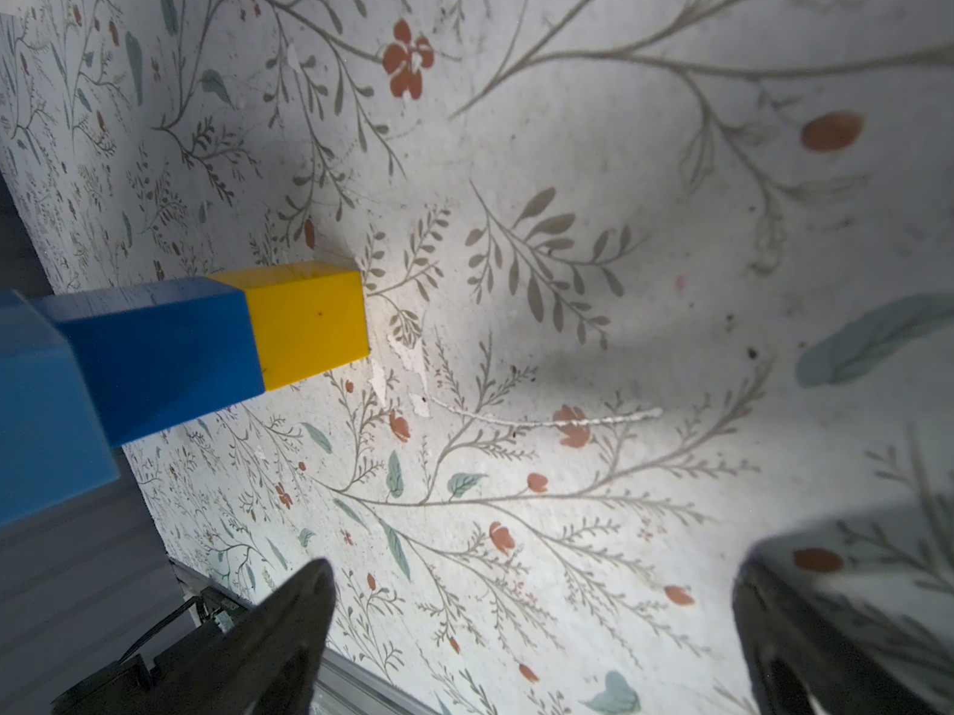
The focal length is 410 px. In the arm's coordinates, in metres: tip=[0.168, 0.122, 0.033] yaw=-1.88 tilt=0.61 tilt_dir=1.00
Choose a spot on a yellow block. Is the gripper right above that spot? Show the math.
Yellow block: at (304, 299)
Spot straight below the gripper: (594, 512)
Gap right in the image: about -0.097 m
Gap up in the image: about 0.051 m
Image right, in the arm's axes = (cos(yaw), sin(yaw)) = (cos(-1.88), sin(-1.88)) = (-0.304, -0.953)
Image up, in the arm's axes = (-sin(yaw), cos(yaw)) = (0.953, -0.304)
Move = gap right * image right + gap up * image up = -0.097 * (-0.304, -0.953) + 0.051 * (0.953, -0.304) = (0.078, 0.077) m
New position = tip + move = (0.168, 0.122) + (0.078, 0.077) = (0.246, 0.199) m
Length of the move = sqrt(0.078^2 + 0.077^2) = 0.110 m
Lined up (within 0.02 m)? 0.110 >= 0.02, so no
